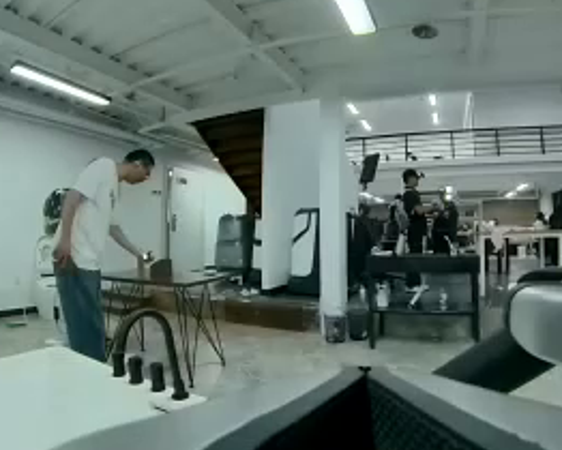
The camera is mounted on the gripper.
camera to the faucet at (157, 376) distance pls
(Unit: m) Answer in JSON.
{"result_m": 1.02}

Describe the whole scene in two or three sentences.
This is a large indoor space with white walls, a white ceiling with exposed beams, and bright strip lights. On the left, a person in a white T-shirt and jeans stands at a table and reaches toward something on it, with a dark curved faucet in the foreground. On the right, other people in dark clothes are in the background near tables, below a railing.

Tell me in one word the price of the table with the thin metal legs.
Unknown, since a photo can't show what the table cost.

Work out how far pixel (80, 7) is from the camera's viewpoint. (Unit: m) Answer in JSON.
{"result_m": 2.43}

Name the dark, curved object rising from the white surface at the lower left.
It is a faucet.

